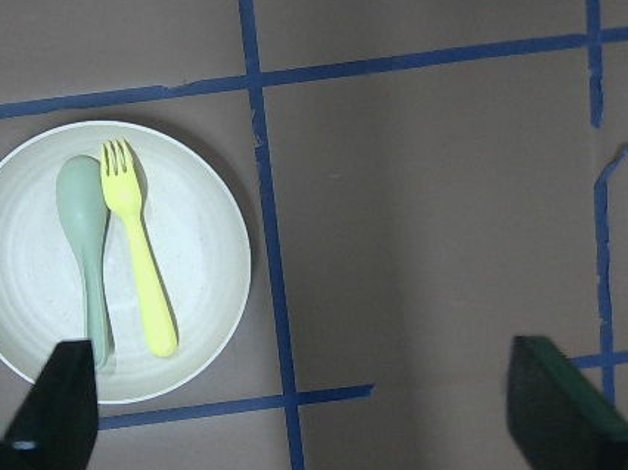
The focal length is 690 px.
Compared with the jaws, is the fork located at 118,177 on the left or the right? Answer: Left
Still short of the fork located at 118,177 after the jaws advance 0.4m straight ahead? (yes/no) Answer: No
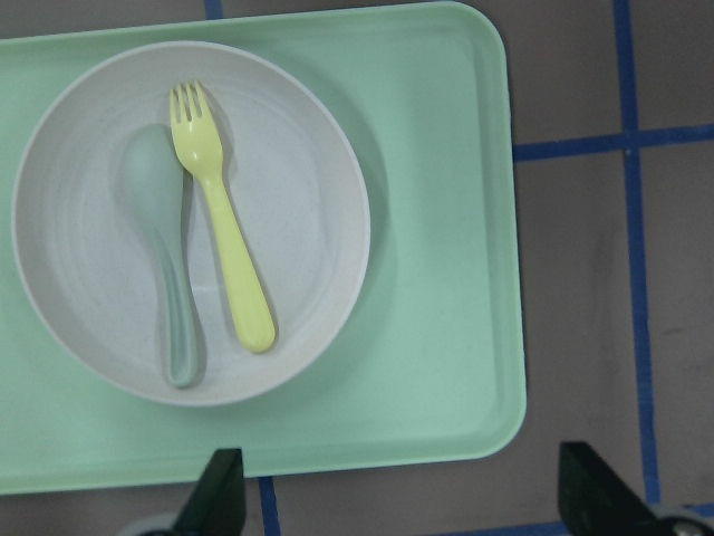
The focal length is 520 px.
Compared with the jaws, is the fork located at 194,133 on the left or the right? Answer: Left
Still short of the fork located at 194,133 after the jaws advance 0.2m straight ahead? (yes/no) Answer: No
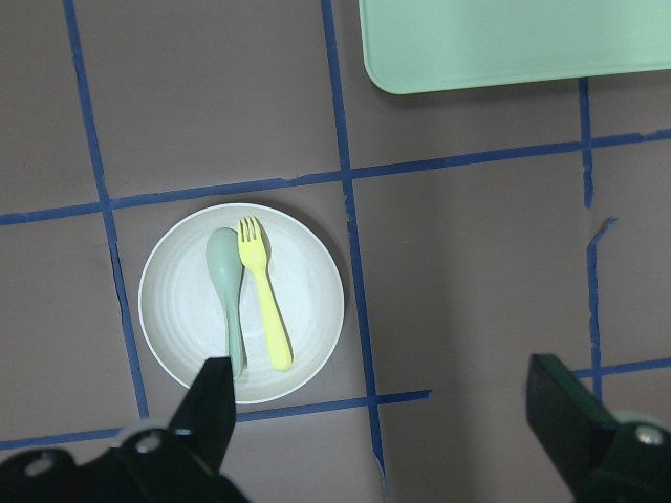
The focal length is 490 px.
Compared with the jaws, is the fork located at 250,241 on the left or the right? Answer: Left
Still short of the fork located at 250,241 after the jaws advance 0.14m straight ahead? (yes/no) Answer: Yes
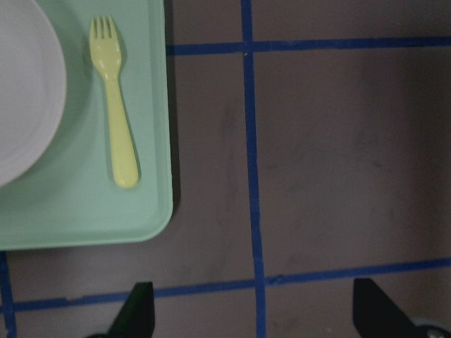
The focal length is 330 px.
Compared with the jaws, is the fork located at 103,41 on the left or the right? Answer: Left
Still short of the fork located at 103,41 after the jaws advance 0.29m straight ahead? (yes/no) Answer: No
